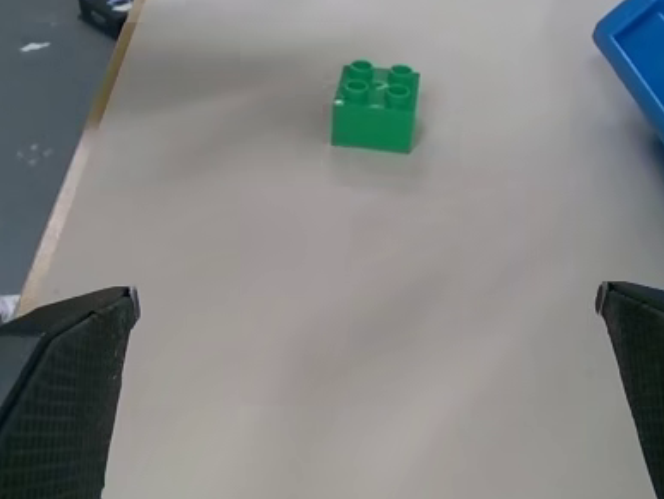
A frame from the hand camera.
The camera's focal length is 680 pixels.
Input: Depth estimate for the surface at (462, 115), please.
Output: about 293mm
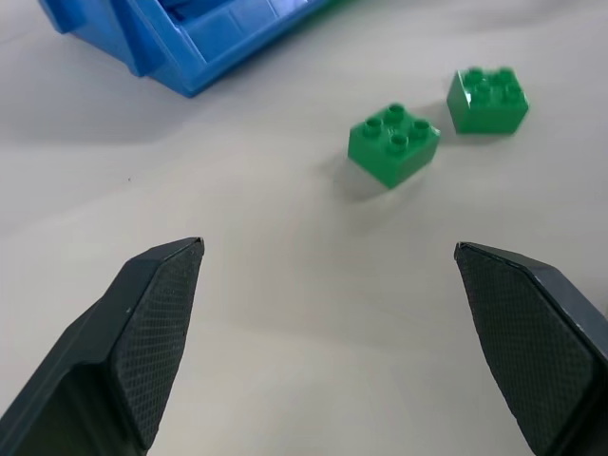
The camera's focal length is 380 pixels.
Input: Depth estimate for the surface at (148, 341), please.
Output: about 66mm
